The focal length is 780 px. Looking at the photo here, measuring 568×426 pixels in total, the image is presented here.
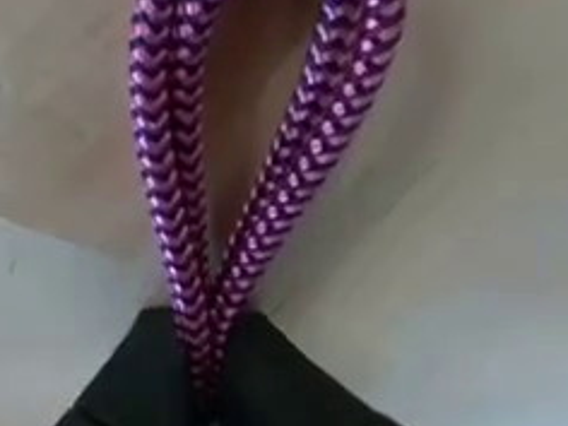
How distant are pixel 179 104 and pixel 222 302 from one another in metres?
0.03

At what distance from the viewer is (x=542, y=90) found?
0.272ft

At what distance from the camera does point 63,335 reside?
0.09 metres

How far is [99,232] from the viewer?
0.08 meters

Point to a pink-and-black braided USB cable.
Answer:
[263,92]

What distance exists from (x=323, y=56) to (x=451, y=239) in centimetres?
3.0

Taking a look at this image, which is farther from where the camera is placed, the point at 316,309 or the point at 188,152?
the point at 316,309

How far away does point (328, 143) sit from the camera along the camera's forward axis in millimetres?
77

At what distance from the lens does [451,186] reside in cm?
8.8

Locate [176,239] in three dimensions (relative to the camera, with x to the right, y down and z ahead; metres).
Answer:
(-0.011, 0.003, 0.081)

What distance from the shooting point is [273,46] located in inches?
2.97

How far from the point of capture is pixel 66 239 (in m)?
0.08

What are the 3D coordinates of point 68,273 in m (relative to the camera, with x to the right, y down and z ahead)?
(-0.024, 0.007, 0.086)

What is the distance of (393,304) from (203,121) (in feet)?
0.11

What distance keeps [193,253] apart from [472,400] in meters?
0.05

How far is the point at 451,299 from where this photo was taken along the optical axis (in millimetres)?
99

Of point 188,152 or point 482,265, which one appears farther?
point 482,265
